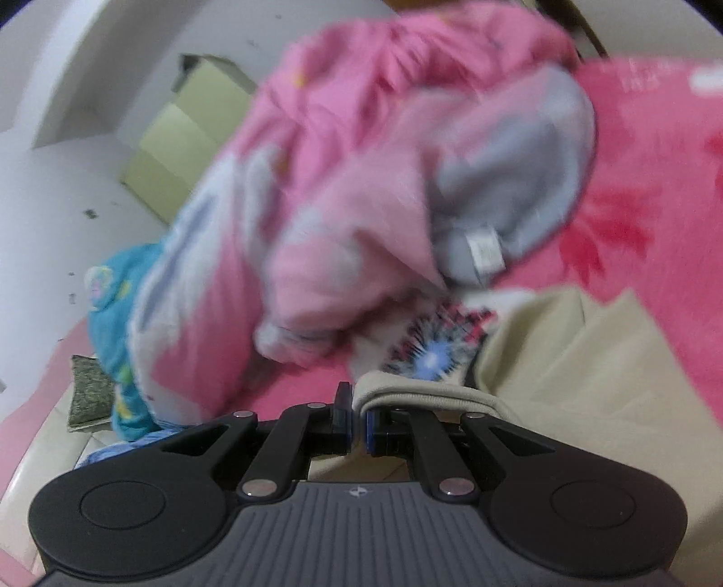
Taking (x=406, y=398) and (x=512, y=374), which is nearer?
(x=406, y=398)

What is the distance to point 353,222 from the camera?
0.913ft

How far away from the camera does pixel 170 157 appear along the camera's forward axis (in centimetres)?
166.8

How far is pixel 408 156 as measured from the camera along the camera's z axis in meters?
0.296

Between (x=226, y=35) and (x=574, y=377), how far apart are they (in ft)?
8.299

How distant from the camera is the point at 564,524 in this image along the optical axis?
0.139 ft

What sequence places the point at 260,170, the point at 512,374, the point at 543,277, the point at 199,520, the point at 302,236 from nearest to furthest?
1. the point at 199,520
2. the point at 512,374
3. the point at 543,277
4. the point at 302,236
5. the point at 260,170

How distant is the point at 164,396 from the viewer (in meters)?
0.501

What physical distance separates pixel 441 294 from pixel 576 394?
0.549 ft

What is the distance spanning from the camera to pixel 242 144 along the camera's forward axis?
0.467m

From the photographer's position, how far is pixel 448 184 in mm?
288

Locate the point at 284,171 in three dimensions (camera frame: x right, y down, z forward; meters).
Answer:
(-0.114, -0.208, 0.473)

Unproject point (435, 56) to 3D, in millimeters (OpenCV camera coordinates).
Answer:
(135, -456, 473)

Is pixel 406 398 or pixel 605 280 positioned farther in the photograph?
pixel 605 280

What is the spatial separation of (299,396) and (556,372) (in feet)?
1.160

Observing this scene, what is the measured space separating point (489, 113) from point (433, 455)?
1.249 feet

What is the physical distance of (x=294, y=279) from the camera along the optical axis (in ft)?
0.976

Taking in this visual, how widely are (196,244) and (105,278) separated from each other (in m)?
0.447

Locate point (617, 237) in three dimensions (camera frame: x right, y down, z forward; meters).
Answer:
(0.208, -0.059, 0.211)

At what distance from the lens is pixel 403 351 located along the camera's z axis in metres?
0.336

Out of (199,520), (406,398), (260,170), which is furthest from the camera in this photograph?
(260,170)

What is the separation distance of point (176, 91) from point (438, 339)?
207.8cm

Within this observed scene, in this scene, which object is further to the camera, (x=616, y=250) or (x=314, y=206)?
(x=314, y=206)
